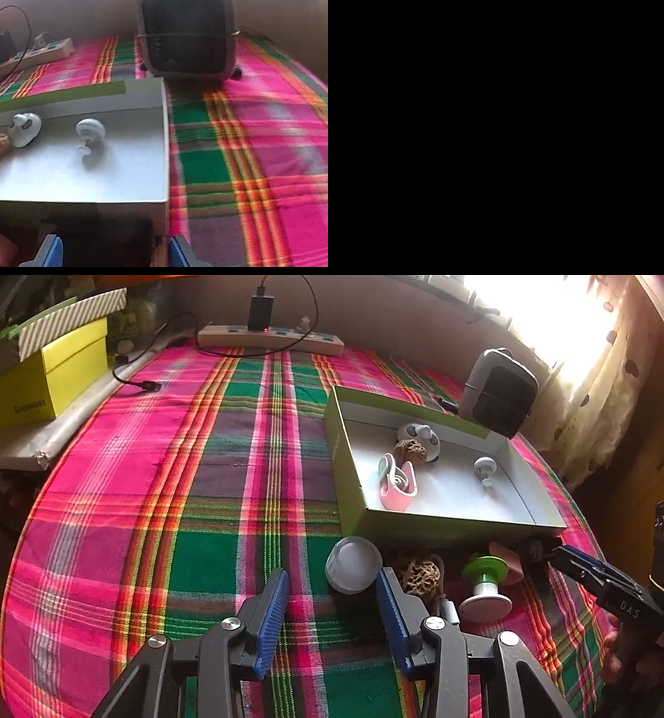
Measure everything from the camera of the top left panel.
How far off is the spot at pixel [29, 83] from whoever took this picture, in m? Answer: About 0.360 metres
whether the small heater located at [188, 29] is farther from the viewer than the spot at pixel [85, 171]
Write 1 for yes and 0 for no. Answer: 1
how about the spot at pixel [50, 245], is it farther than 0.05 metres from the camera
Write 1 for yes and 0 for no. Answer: 1
